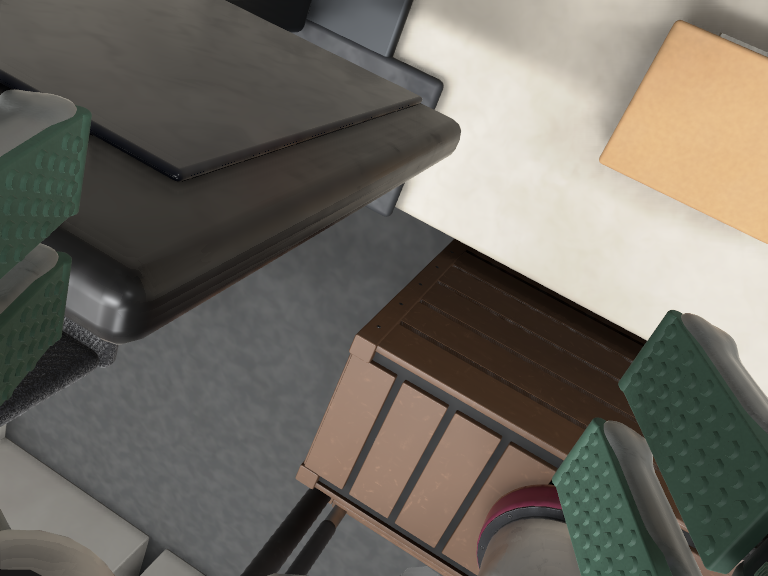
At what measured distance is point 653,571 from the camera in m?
0.114

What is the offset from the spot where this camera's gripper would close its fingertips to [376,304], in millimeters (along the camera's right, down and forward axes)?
(-15, 37, 1658)

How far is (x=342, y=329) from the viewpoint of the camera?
186.4 cm

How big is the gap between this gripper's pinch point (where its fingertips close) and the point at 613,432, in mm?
59

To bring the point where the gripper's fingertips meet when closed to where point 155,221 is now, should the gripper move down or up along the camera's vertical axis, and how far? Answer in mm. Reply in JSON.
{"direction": "up", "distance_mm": 31}

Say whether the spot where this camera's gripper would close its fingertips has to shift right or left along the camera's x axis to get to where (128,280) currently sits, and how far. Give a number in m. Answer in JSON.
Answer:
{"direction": "left", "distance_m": 0.076}

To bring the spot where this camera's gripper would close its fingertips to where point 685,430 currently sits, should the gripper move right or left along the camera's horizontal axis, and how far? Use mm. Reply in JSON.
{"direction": "right", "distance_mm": 58}

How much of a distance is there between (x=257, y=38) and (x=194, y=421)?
1.916 m

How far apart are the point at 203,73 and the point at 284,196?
131 millimetres

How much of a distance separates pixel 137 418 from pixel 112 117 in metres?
2.230

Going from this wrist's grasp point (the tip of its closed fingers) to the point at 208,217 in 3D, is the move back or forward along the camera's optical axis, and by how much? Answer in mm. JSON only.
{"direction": "forward", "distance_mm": 123}

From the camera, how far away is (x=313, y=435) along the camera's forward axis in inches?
80.43

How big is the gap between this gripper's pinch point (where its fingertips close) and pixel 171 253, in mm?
118

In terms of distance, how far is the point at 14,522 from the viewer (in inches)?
93.98

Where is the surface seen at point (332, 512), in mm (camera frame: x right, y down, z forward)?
(-115, 500, 1494)

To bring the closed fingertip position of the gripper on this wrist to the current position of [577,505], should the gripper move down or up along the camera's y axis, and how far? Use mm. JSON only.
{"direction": "down", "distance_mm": 39}

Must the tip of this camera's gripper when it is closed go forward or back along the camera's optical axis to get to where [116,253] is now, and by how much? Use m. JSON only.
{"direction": "forward", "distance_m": 0.082}

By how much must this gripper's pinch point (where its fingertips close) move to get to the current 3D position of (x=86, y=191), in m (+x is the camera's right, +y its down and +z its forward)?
(-0.102, -0.042, 0.107)

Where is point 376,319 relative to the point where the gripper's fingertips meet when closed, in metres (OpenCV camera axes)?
(-0.004, 0.033, 0.710)

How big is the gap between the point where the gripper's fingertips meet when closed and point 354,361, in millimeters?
691
